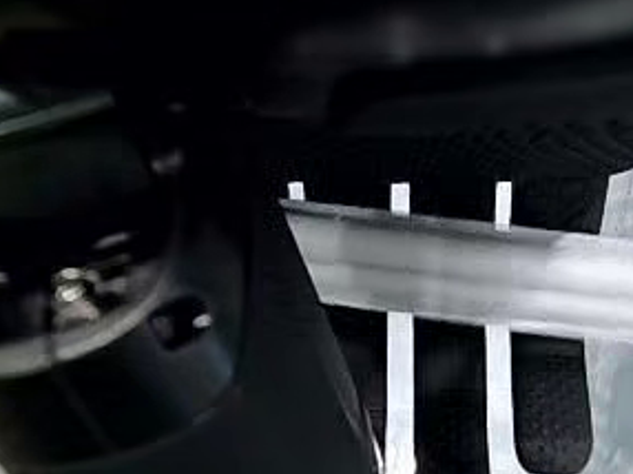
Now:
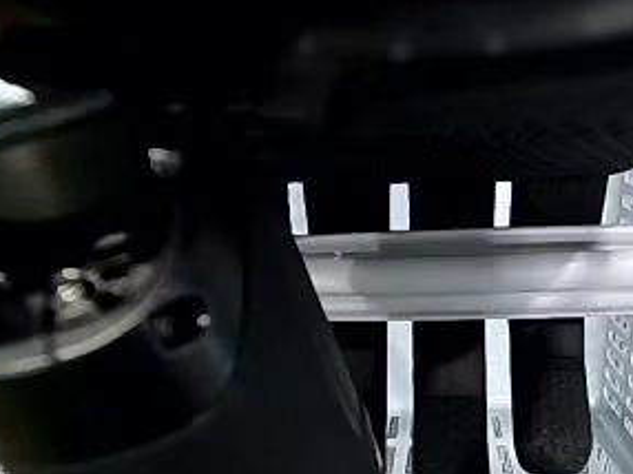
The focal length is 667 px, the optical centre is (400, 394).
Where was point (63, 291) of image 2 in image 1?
on the gripper
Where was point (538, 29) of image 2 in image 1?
on the gripper
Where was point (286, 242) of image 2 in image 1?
on the gripper
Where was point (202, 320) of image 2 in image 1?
on the gripper
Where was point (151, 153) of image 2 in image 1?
on the gripper
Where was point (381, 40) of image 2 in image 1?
on the gripper
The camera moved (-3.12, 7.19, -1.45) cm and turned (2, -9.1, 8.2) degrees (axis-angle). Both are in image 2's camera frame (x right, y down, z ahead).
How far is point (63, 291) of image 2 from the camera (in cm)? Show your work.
In image 1: it moves with the camera, so can't triangulate
Estimated depth ≈ 5.3 cm
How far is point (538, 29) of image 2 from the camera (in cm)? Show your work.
In image 1: it moves with the camera, so can't triangulate
Estimated depth ≈ 5.0 cm
